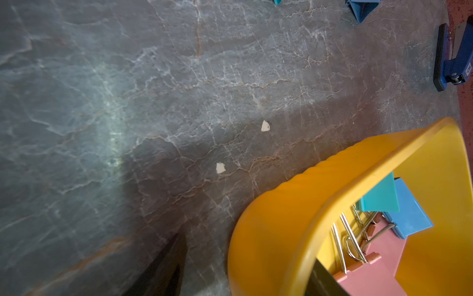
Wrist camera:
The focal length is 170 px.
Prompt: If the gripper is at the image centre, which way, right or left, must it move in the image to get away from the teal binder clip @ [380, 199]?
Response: Left

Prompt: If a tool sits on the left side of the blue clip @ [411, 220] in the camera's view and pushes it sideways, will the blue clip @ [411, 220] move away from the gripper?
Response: Yes

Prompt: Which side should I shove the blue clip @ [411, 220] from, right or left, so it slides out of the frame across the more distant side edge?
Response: Right

